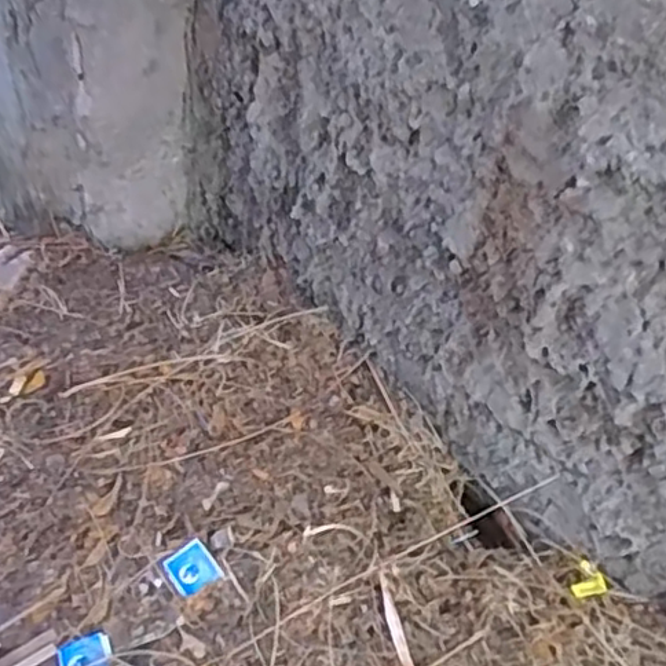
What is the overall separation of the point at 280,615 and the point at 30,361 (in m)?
0.586

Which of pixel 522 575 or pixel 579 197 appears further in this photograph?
pixel 522 575

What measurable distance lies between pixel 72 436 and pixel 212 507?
24.3cm

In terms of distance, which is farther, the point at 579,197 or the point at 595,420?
the point at 595,420

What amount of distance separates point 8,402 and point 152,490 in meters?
0.287

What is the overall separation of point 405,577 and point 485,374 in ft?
0.950

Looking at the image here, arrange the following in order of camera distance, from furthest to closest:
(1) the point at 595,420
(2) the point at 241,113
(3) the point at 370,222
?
(2) the point at 241,113 → (3) the point at 370,222 → (1) the point at 595,420

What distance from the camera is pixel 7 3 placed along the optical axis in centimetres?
123.3

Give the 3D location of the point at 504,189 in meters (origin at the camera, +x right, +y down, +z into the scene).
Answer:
(0.204, -0.172, 0.974)

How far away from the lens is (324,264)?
128.7cm

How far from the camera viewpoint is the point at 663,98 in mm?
790

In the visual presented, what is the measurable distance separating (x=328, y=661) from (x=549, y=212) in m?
0.576

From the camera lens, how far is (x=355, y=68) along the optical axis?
109.3cm

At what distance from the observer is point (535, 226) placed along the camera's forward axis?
3.111 feet

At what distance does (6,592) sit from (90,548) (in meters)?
0.113

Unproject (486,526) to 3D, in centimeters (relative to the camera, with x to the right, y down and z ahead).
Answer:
(21.3, 27.1, 111.7)

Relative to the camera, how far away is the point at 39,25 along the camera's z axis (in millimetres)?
1243

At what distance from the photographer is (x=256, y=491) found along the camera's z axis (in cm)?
109.7

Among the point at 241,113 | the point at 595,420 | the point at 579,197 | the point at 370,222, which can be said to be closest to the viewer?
the point at 579,197

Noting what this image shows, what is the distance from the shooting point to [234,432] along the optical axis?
116.5cm

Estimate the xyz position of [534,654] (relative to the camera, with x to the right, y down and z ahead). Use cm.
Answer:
(23.8, 38.2, 94.8)

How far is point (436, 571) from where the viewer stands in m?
1.025

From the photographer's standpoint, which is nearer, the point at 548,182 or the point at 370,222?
the point at 548,182
